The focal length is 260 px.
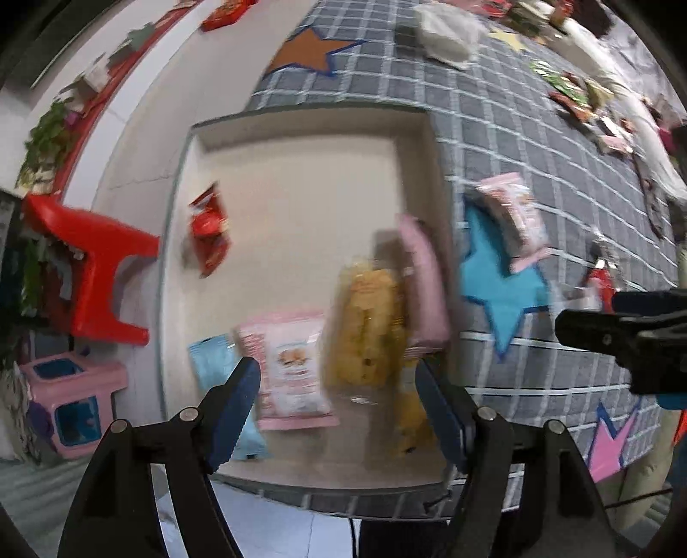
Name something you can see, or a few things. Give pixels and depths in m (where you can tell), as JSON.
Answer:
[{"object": "plain pink packet", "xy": [423, 279], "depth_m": 0.158}, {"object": "blue packet", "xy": [211, 365], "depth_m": 0.168}, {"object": "white bag", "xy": [442, 30]}, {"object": "yellow packet", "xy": [365, 330], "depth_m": 0.167}, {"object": "cream tray", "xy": [300, 128], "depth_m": 0.192}, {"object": "pink-white packet", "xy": [287, 368], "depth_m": 0.175}]

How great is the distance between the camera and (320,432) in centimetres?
17.1

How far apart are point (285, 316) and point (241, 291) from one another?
39mm

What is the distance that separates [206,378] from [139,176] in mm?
1147

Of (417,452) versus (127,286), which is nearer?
(417,452)

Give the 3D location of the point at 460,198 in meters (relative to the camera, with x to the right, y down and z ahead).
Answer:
(0.099, -0.077, 0.189)

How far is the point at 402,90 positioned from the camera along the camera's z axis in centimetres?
20.3

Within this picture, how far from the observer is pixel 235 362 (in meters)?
0.169

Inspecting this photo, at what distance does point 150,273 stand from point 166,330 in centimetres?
81.5

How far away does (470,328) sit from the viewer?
178 mm

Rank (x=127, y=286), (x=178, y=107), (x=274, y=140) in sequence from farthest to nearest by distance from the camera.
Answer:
(x=178, y=107), (x=127, y=286), (x=274, y=140)

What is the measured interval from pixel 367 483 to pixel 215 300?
174 millimetres

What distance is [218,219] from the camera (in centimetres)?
17.3

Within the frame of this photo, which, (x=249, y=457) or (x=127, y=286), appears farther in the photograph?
(x=127, y=286)

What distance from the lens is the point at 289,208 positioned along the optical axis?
0.191 meters

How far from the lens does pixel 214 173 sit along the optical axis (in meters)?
0.199

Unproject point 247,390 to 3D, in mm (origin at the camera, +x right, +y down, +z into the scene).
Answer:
(-40, 44, 107)

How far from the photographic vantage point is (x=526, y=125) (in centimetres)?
19.3
